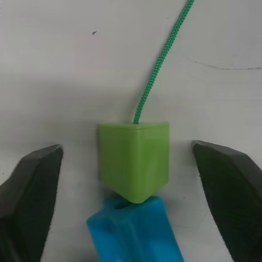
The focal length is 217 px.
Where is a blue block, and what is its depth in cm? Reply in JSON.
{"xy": [136, 230], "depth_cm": 8.4}
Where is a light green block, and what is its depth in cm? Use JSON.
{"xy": [135, 160], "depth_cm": 8.1}
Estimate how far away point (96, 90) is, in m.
0.10
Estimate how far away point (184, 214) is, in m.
0.10
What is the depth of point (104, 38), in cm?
9.5
